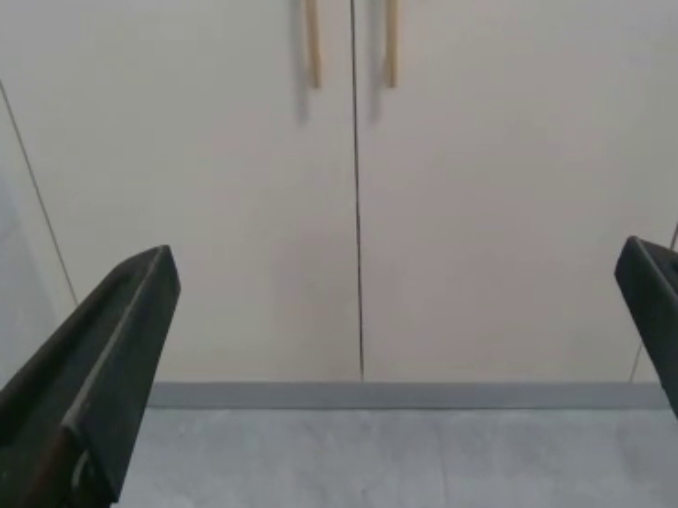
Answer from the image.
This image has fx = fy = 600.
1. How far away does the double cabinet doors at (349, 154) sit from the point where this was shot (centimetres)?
73
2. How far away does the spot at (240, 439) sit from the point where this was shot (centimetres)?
99
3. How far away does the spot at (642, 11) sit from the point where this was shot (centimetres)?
62
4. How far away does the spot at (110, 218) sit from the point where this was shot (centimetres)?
79
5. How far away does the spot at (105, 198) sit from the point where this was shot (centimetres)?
77
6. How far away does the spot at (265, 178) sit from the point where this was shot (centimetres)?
75
